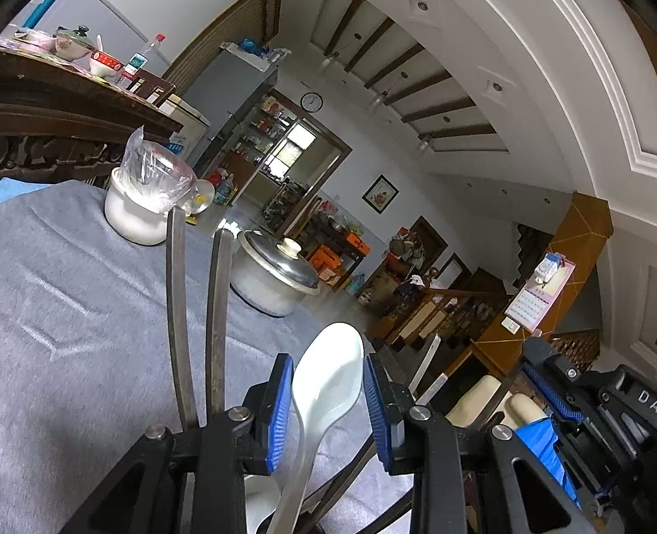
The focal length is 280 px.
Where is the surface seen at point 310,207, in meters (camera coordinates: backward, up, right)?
(-4.708, 1.030, -0.308)

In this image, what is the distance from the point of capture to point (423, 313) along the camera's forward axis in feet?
10.681

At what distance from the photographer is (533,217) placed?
340.1cm

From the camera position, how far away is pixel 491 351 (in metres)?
1.873

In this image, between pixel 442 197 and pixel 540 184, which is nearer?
pixel 540 184

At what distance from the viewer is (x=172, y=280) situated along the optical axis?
87mm

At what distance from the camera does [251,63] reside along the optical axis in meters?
2.249

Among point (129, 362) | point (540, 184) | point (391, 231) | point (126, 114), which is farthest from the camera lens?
point (391, 231)

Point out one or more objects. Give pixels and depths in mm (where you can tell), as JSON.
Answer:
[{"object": "white ceramic spoon", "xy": [326, 387], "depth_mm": 123}, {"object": "grey cloth", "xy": [54, 319]}]

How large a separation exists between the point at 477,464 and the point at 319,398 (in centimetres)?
7.8

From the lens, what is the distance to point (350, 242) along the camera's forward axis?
14.000 ft

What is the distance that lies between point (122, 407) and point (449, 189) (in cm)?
578.2

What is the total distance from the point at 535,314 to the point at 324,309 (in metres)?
2.217

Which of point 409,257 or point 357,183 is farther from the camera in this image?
point 409,257

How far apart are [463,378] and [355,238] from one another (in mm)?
2733

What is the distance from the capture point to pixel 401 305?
10.787 feet

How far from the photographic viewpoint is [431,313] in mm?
3293

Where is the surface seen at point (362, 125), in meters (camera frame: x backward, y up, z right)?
(-4.381, 2.481, 0.591)
